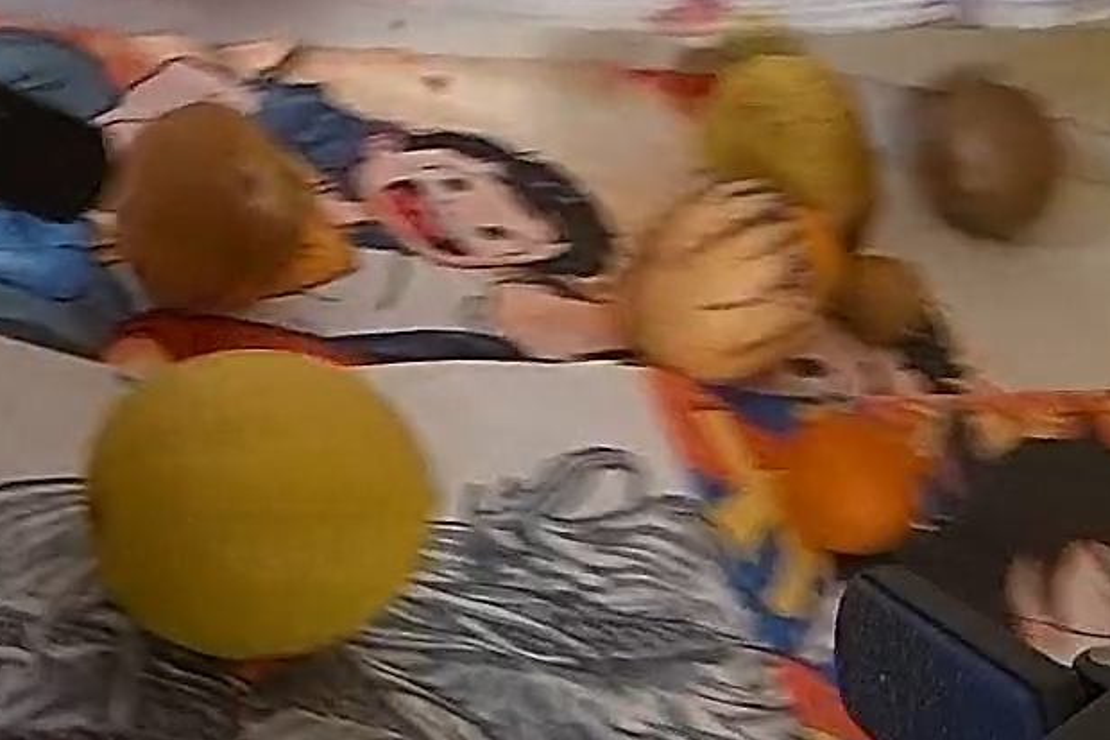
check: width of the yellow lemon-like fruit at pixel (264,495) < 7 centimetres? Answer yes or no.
yes
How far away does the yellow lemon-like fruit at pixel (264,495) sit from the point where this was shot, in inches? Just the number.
8.4
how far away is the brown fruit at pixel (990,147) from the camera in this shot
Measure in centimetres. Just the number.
44.3
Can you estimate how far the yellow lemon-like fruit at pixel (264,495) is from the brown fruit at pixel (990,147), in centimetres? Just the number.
33.5
